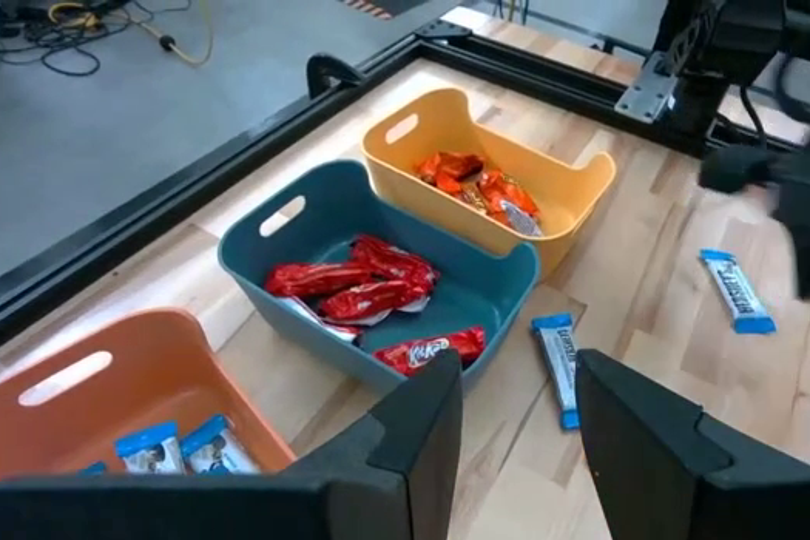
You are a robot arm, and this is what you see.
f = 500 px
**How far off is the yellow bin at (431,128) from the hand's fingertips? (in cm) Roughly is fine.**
Approximately 43 centimeters

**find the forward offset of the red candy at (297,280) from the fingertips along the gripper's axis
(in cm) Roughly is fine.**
Approximately 26 centimeters

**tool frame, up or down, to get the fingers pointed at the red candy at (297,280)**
Down

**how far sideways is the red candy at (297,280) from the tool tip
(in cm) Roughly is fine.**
Left by 15 centimeters

